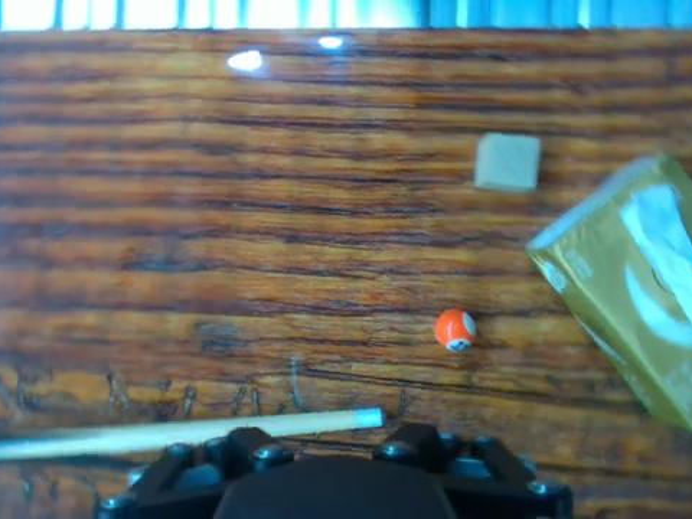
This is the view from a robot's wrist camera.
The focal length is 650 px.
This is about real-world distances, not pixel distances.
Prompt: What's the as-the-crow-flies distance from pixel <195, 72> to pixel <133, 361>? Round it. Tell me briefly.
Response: The distance of pixel <195, 72> from pixel <133, 361> is about 19 centimetres.

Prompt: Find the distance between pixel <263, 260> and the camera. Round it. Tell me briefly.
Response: Pixel <263, 260> has a depth from the camera of 43 centimetres.

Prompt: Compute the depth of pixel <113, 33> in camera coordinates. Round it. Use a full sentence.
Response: The distance from the camera to pixel <113, 33> comes out to 43 centimetres.

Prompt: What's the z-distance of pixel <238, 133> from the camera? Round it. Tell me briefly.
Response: Pixel <238, 133> lies at roughly 43 centimetres from the camera.

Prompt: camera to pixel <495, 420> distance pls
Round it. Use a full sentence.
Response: Relative to the camera, pixel <495, 420> sits at a depth of 43 centimetres.

